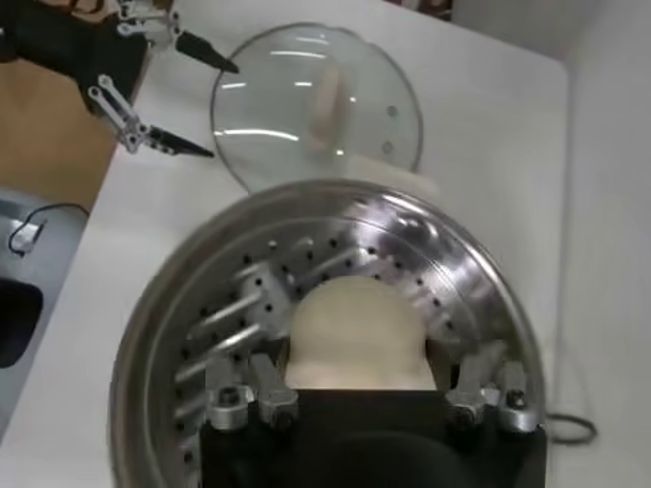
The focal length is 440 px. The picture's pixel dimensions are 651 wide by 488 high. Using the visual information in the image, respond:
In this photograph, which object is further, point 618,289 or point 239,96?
point 239,96

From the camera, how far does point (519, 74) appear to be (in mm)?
651

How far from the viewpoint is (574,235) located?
0.581 metres

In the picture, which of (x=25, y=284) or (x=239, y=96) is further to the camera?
(x=25, y=284)

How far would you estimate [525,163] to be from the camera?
0.612 m

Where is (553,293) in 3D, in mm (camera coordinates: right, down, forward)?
(304, 66, 567)

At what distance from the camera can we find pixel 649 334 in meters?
0.431

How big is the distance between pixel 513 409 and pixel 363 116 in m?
0.496

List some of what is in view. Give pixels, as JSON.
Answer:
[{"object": "baozi", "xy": [357, 332]}]

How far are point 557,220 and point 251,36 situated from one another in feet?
1.621

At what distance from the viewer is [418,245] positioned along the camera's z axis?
0.375 meters

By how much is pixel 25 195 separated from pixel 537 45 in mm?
1131

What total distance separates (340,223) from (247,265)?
8.8 centimetres

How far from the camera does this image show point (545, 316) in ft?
1.828

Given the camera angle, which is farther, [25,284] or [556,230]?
[25,284]

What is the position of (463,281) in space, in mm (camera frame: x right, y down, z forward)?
(115, 31, 358)

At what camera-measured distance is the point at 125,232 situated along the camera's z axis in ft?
1.650

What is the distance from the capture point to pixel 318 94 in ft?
1.664
